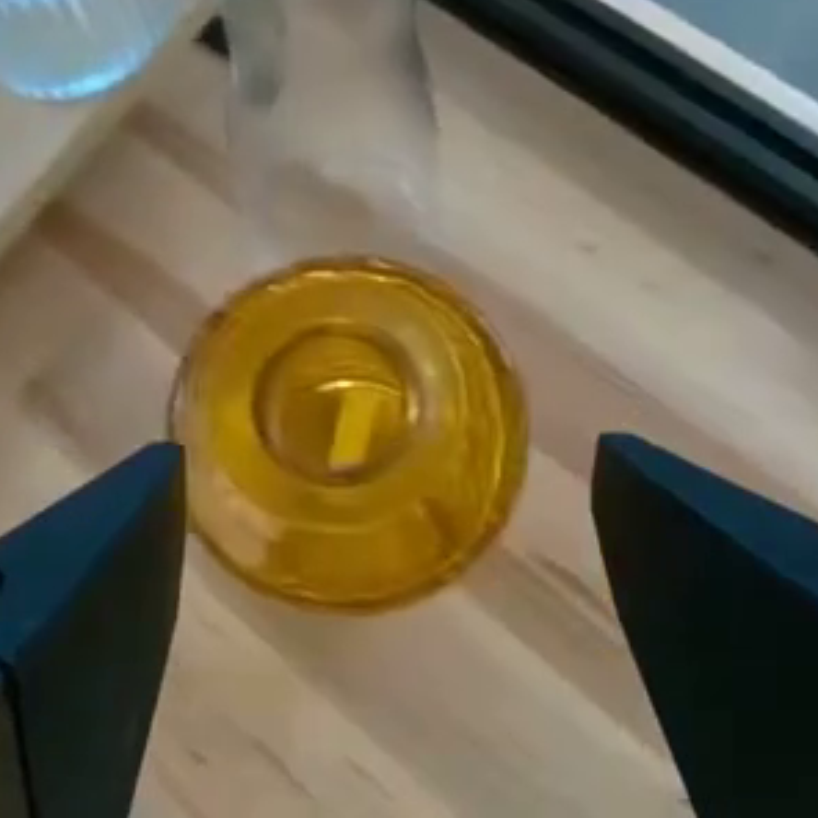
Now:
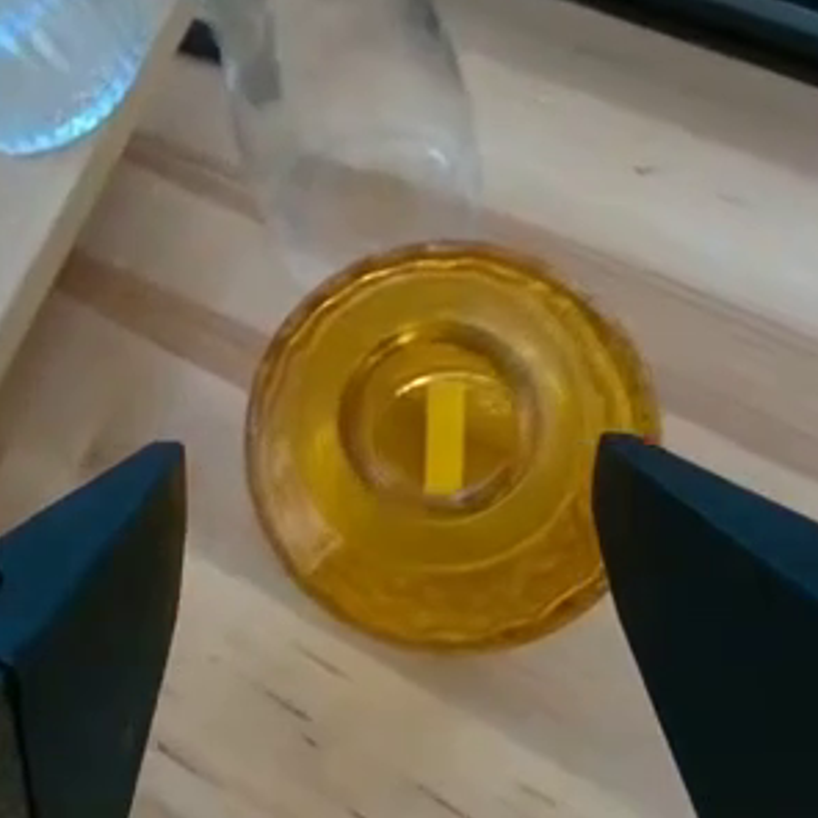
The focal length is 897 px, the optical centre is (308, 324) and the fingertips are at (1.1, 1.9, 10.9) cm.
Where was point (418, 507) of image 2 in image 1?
[306, 477]
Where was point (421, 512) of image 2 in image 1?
[308, 481]
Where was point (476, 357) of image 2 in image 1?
[383, 360]
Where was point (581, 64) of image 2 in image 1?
[555, 143]
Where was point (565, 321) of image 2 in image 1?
[468, 350]
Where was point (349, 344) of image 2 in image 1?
[278, 327]
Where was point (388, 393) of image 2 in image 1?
[303, 376]
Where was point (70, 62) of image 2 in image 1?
[96, 27]
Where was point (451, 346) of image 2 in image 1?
[365, 346]
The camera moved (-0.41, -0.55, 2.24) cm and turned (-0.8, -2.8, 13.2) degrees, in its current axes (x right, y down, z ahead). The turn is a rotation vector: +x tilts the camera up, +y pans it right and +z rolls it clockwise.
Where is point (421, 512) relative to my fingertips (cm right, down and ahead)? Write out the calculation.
Match in image 1: (308, 481)
Lens distortion: small
Without the rotation = (308, 481) rotated by (0.8, 2.8, -13.2) degrees = (386, 459)
Parallax in y = 459 - 512 = -53 px
Pixels from centre = 459 - 324 = 135 px
Depth = (focal length * move down - pixels from centre * move ahead) / parallax = (897 * (-0.55) - 135 * 2.24) / (-53) = (-493.35 - 302.4) / (-53) = -795.75 / (-53) = 15.0 cm
Right of the camera = (x - centre x) * depth / focal length = (421 - 308) * 15.0 / 897 = 1.9 cm
Down from the camera = (y - centre y) * depth / focal length = (512 - 324) * 15.0 / 897 = 3.1 cm
From the fingertips = (right, down, depth) - fingertips = (1.9, 3.1, 15.0) - (1.1, 1.9, 10.9) = (0.8, 1.2, 4.1) cm
Between the fingers? no
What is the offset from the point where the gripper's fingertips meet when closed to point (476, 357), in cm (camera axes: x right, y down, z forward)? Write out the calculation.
Match in image 1: (383, 360)
Lens distortion: small
Without the rotation = (383, 360) rotated by (0.8, 2.8, -13.2) degrees = (432, 325)
Parallax in x = 432 - 476 = -44 px
Pixels from centre = 432 - 308 = 124 px
Depth = (focal length * move right - pixels from centre * move ahead) / parallax = (897 * (-0.41) - 124 * 2.24) / (-44) = (-367.77 - 277.76) / (-44) = -645.53 / (-44) = 14.7 cm
Right of the camera = (x - centre x) * depth / focal length = (476 - 308) * 14.7 / 897 = 2.8 cm
Down from the camera = (y - centre y) * depth / focal length = (357 - 324) * 14.7 / 897 = 0.5 cm
From the fingertips = (right, down, depth) - fingertips = (2.8, 0.5, 14.7) - (1.1, 1.9, 10.9) = (1.7, -1.4, 3.8) cm
Between the fingers? no
